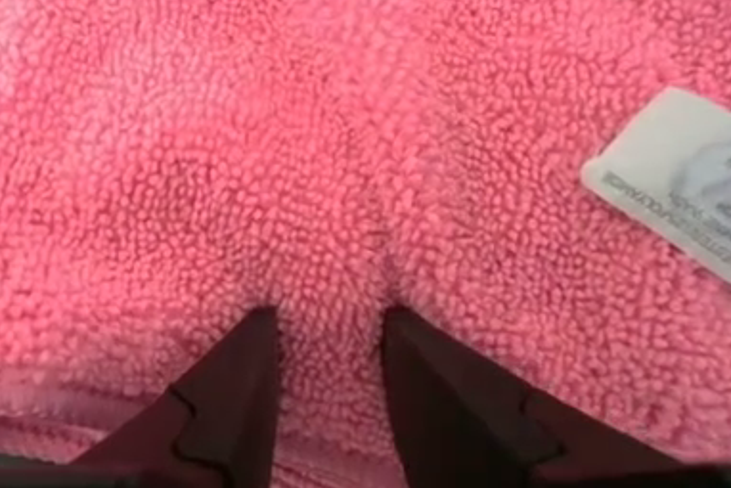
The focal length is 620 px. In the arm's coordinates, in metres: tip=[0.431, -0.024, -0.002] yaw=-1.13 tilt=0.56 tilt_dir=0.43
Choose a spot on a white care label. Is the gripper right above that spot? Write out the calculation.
White care label: at (710, 192)
Where the gripper would land: (334, 341)
Gap right in the image ≈ 0.064 m
Gap up in the image ≈ 0.024 m
Image right, in the arm's axes = (cos(yaw), sin(yaw)) = (cos(-1.13), sin(-1.13)) = (0.427, -0.904)
Image up, in the arm's axes = (-sin(yaw), cos(yaw)) = (0.904, 0.427)
Move = gap right · image right + gap up · image up = 0.064 · (0.427, -0.904) + 0.024 · (0.904, 0.427) = (0.049, -0.048) m
Target = tip + move = (0.431, -0.024) + (0.049, -0.048) = (0.480, -0.072) m
Distance to move = √(0.049² + (-0.048)²) = 0.069 m
Lined up (within 0.02 m)? 0.069 ≥ 0.02, so no
